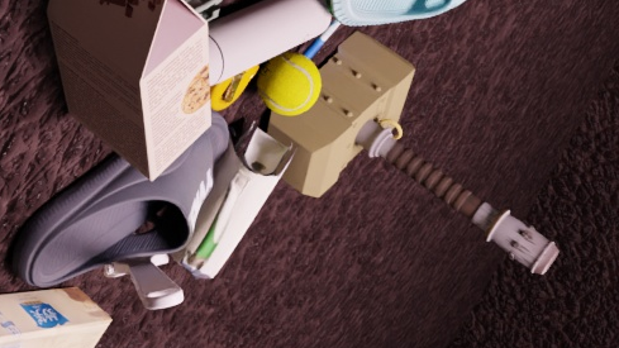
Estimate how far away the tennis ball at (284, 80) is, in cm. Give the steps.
Edge pixels: (256, 83), (322, 83)
Actual span across the line of sight ≈ 6.8 cm
Span in pixels = 322 - 256 = 66 px
Focal length ≈ 1160 px
Distance from the camera = focal length · actual span / span in pixels = 1160 · 6.8 / 66 = 119.5 cm
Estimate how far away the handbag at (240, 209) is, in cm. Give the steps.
Edge pixels: (272, 136), (186, 270)
Actual span across the line of sight ≈ 16.4 cm
Span in pixels = √((272 - 186)² + (270 - 136)²) = 159 px
Distance from the camera = focal length · actual span / span in pixels = 1160 · 16.4 / 159 = 119.6 cm
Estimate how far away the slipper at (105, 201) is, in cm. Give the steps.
Edge pixels: (7, 261), (212, 178)
Actual span across the line of sight ≈ 20.3 cm
Span in pixels = √((212 - 7)² + (261 - 178)²) = 221 px
Distance from the camera = focal length · actual span / span in pixels = 1160 · 20.3 / 221 = 106.6 cm
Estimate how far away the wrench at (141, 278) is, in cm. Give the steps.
Edge pixels: (104, 265), (183, 300)
Actual span across the line of sight ≈ 7.8 cm
Span in pixels = √((183 - 104)² + (300 - 265)²) = 86 px
Distance from the camera = focal length · actual span / span in pixels = 1160 · 7.8 / 86 = 105.2 cm
